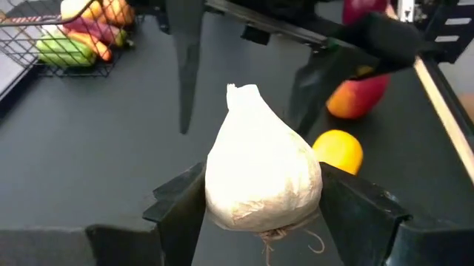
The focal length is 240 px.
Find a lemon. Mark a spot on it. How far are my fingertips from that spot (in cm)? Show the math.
Where the fingertips would meet: pixel (261, 177), depth ≈ 11.0 cm
Lemon: pixel (336, 146), depth ≈ 25.6 cm
Forward = object depth − fingertip depth = 25.6 − 11.0 = 14.6 cm
Right of the fingertips ≈ 9.4 cm
Down from the fingertips ≈ -0.7 cm
Straight-line distance = √(forward² + right² + down²) = √(14.6² + 9.4² + (-0.7)²) = 17.4 cm
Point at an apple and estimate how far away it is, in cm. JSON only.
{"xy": [354, 98], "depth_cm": 28.4}
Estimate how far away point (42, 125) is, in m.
0.40
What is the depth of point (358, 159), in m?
0.25
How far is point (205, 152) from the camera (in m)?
0.33
